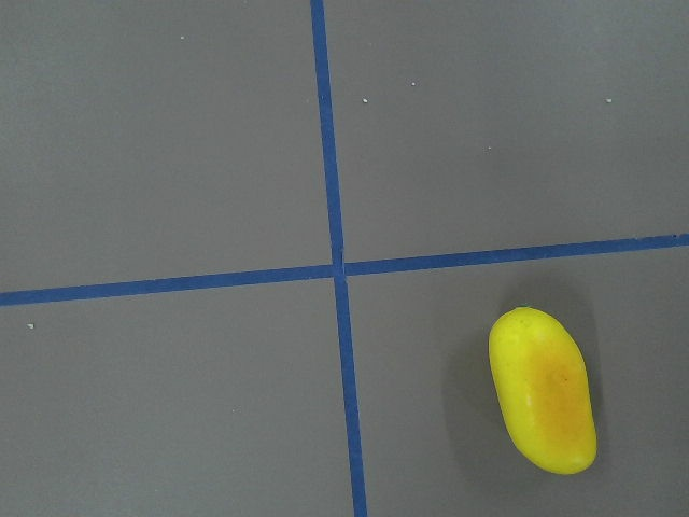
[INFO] the spot at pixel (399, 296) depth (from camera): 385 mm
[INFO] distance camera to the spot at pixel (165, 302): 377 mm
[INFO] line length the spot at pixel (165, 302) to the spot at pixel (6, 481): 178 mm
[INFO] closer one (the spot at pixel (554, 450), the spot at pixel (665, 232)): The spot at pixel (554, 450)
[INFO] camera range to the spot at pixel (293, 247): 382 mm
[INFO] the spot at pixel (6, 481) depth value: 371 mm
[INFO] the spot at pixel (524, 109) range from camera: 390 mm
